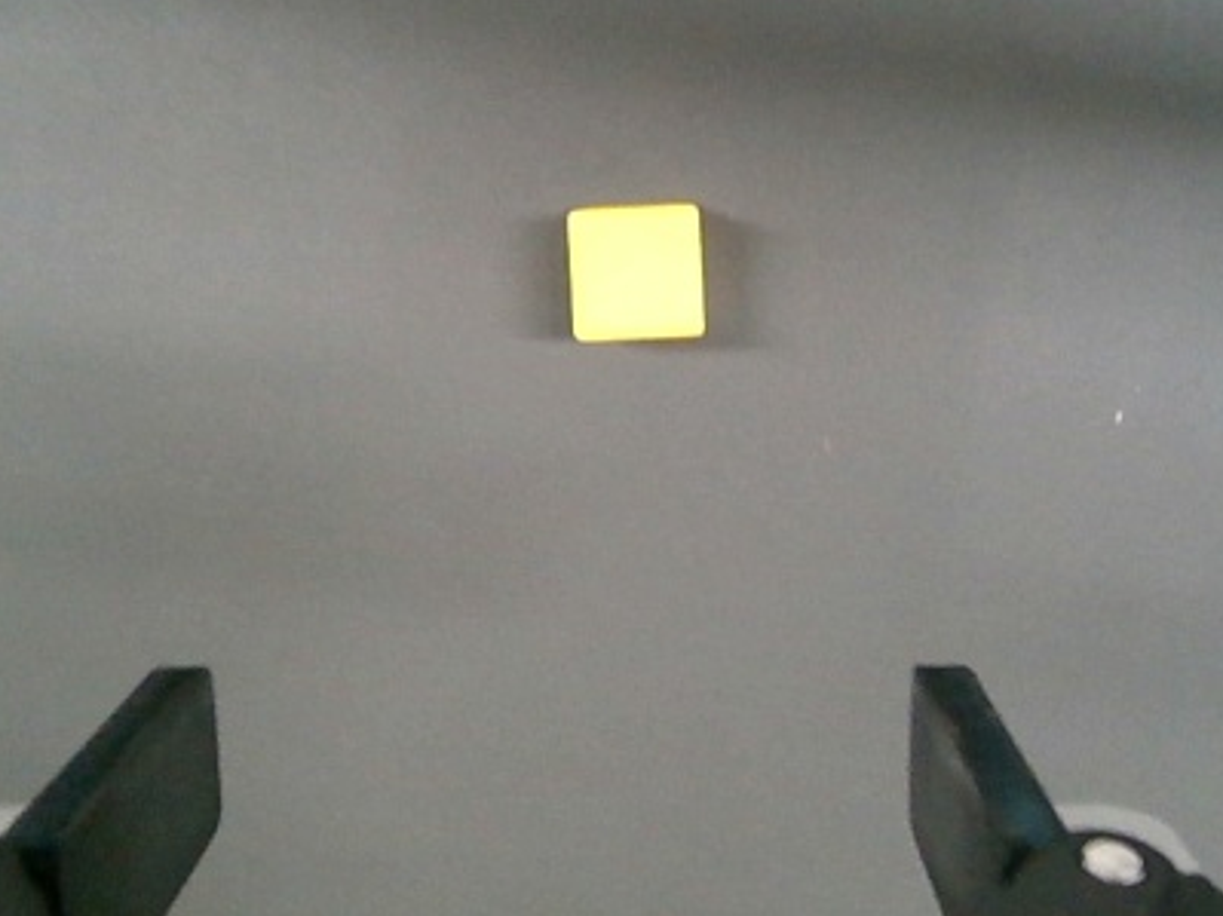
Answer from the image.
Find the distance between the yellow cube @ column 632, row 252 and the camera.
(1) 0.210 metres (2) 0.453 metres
2
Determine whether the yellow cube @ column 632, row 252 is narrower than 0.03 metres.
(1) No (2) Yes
1
